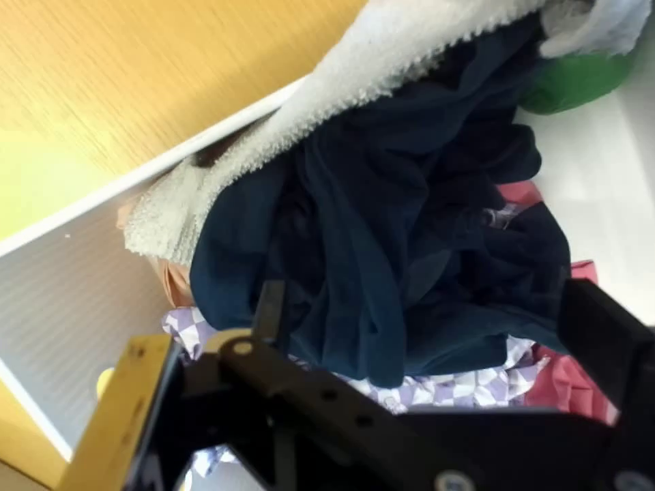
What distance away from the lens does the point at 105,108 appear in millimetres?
371

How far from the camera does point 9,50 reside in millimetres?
364

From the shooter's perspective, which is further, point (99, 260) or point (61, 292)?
point (99, 260)

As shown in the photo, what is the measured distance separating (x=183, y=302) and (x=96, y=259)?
0.267 ft

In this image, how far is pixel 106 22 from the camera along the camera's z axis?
13.85 inches

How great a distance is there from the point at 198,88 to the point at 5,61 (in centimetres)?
14.2

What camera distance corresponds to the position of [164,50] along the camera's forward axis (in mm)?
355

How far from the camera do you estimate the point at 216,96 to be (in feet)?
1.186

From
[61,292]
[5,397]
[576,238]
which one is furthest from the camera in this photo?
[5,397]

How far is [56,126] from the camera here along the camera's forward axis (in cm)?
37.9

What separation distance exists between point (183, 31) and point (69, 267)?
0.177 metres

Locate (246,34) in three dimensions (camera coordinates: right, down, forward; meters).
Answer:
(-0.055, -0.145, 0.346)

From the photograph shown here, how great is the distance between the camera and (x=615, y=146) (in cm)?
34.6

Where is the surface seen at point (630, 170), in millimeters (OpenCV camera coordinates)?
(214, -53, 350)

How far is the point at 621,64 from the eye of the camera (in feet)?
1.039

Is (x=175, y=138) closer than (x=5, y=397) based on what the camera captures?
Yes

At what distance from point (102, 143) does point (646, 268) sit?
421 mm

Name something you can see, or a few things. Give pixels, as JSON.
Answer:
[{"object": "fluffy white cloth", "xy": [338, 102]}]
